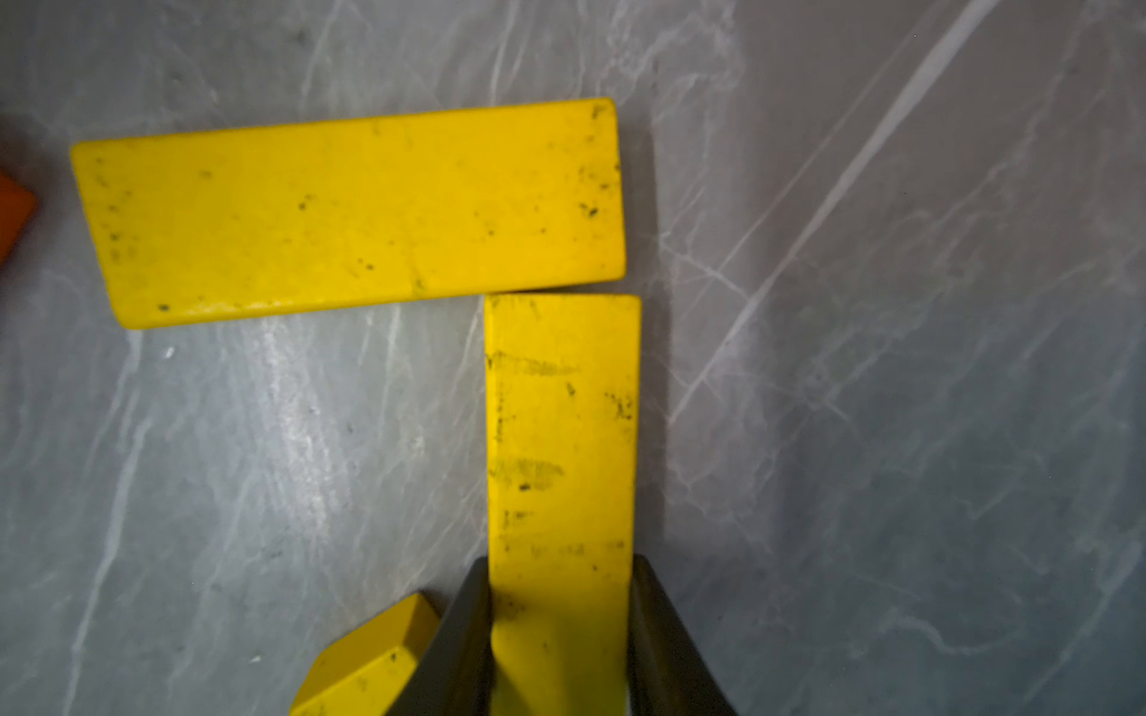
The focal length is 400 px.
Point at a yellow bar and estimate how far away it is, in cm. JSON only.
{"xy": [562, 434], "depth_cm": 7.8}
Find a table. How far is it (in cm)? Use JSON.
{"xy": [866, 373], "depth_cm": 9.7}
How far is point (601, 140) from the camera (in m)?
0.07
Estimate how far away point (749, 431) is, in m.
0.10
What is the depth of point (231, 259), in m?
0.07
